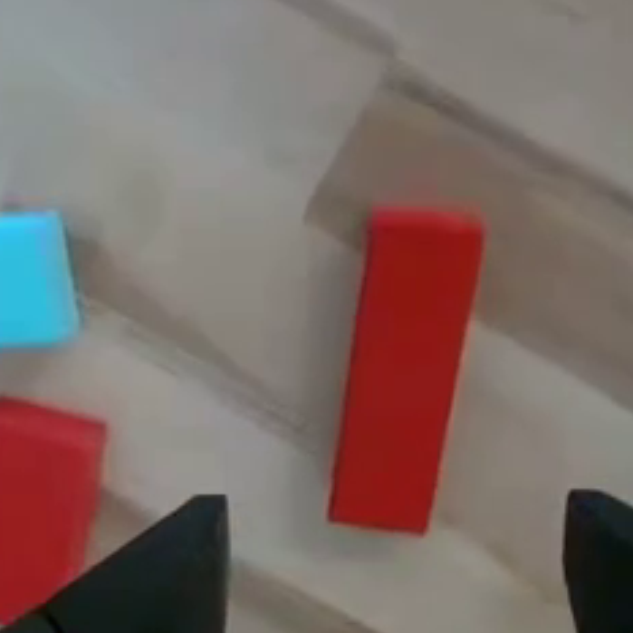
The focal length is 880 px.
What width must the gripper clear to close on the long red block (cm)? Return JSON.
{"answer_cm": 2.5}

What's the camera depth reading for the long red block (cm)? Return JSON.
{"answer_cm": 20.4}

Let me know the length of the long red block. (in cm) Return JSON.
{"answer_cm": 7.9}

